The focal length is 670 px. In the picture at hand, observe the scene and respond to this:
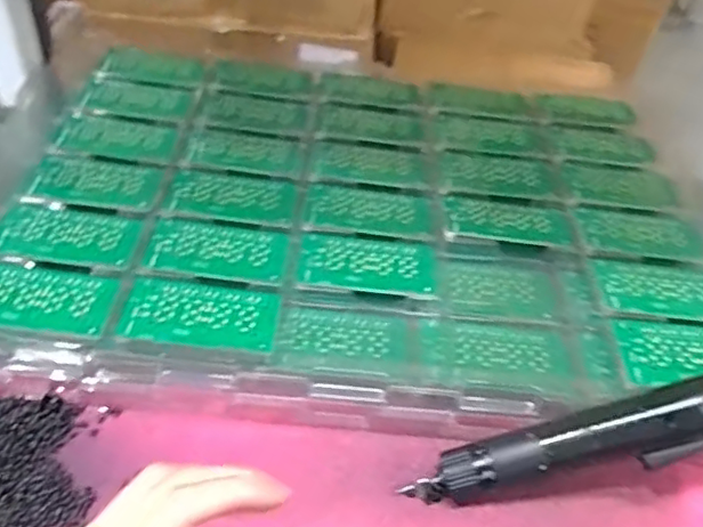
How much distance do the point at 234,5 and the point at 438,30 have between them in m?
0.755

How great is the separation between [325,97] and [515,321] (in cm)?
32.5

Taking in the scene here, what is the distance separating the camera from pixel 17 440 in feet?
1.369

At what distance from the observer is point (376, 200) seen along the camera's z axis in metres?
0.592

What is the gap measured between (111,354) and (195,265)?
0.098 meters

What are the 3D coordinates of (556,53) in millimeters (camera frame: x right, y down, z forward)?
(530, -542, 1809)

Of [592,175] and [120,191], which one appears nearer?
[120,191]

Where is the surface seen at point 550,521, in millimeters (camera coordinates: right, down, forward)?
(126, 164, 417)

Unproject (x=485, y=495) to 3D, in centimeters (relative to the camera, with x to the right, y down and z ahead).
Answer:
(8.4, 14.7, 41.5)

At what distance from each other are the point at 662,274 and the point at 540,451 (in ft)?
0.728

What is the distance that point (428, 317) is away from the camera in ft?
1.658

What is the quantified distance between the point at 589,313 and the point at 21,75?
59.5 cm

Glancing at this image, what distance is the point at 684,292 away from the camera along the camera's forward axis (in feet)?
1.755

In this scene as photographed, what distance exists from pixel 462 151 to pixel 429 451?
12.52 inches

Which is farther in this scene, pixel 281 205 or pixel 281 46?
pixel 281 46

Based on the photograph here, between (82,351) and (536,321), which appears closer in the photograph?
(82,351)

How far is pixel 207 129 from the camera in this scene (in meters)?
0.643

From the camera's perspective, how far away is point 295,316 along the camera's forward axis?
1.593ft

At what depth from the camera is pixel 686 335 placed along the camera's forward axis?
1.618 feet

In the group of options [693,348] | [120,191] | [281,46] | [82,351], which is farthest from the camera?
[281,46]

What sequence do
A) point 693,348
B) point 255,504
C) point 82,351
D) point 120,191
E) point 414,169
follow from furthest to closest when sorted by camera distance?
point 414,169
point 120,191
point 693,348
point 82,351
point 255,504

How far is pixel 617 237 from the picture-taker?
58.1 cm

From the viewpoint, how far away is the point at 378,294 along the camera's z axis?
19.86 inches
